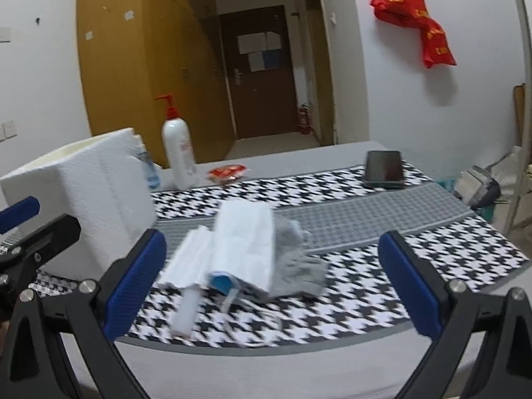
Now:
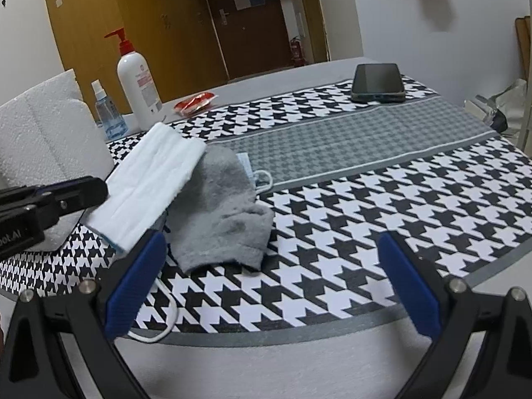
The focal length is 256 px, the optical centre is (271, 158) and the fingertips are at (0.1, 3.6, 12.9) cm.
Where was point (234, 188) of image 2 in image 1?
[289, 246]
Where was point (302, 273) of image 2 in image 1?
[332, 308]
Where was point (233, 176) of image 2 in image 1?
[288, 238]
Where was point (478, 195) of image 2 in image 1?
[451, 260]
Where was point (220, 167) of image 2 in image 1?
[280, 231]
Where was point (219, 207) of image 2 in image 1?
[280, 259]
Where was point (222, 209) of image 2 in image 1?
[283, 261]
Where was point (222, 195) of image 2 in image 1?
[281, 251]
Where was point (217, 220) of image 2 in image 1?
[283, 267]
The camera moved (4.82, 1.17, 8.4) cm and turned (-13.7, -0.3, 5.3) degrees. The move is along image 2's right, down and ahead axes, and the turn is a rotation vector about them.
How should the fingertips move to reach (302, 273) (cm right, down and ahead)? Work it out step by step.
Match in image 1: (332, 308)
Lens distortion: too large to triangulate
Depth ≈ 14.1 cm
Right of the camera ≈ 1.8 cm
Down from the camera ≈ 6.9 cm
Offset = (right, down, depth) − fingertips = (1.8, 6.9, 14.1) − (0.1, 3.6, 12.9) = (1.7, 3.3, 1.2) cm
Would closing now pinch that exact spot? no
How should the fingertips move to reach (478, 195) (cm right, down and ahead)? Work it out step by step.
Match in image 1: (451, 260)
Lens distortion: too large to triangulate
Depth ≈ 14.6 cm
Right of the camera ≈ 15.7 cm
Down from the camera ≈ 2.9 cm
Offset = (right, down, depth) − fingertips = (15.7, 2.9, 14.6) − (0.1, 3.6, 12.9) = (15.6, -0.7, 1.7) cm
Would closing now pinch that exact spot? no
